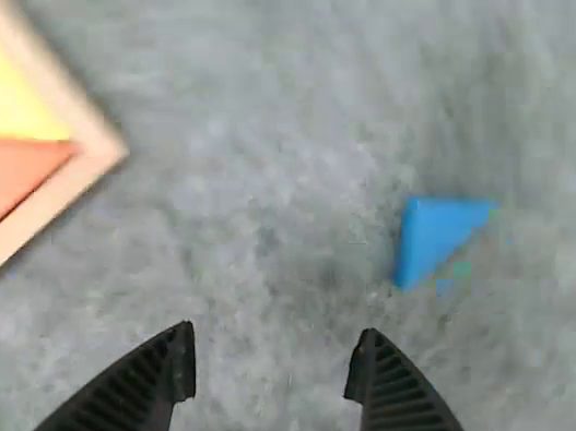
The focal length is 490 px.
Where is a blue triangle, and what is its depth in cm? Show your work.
Pixel: (438, 224)
Edges: (407, 204), (453, 251)
Size in pixels = sqrt((453 - 407)^2 + (251 - 204)^2) = 66 px
Actual size ≈ 2.5 cm
Depth = focal length * actual size / size in pixels = 490 * 2.5 / 66 = 18.6 cm
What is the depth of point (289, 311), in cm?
19.3
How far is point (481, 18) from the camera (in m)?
0.18
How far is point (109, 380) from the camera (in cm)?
10.4
